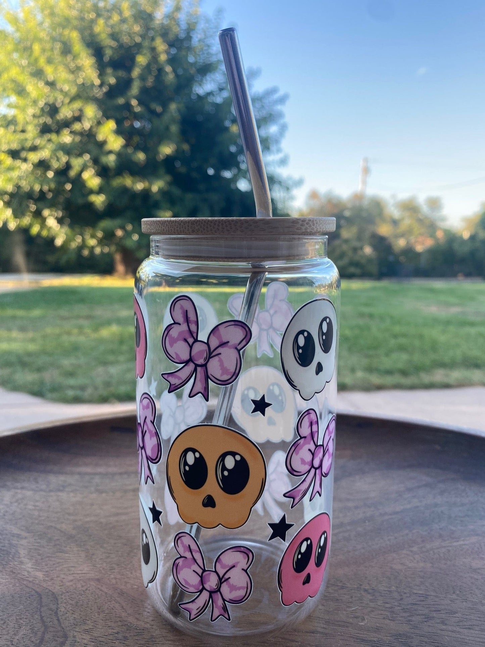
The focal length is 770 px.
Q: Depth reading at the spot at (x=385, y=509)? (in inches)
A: 14.7 in.
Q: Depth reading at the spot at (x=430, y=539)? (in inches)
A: 13.7 in.
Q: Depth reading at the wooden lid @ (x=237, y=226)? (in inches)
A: 10.1 in.
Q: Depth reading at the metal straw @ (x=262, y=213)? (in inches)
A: 11.1 in.
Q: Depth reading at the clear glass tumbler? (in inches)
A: 11.2 in.
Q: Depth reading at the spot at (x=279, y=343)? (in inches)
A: 11.4 in.
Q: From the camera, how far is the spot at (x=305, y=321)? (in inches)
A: 11.2 in.
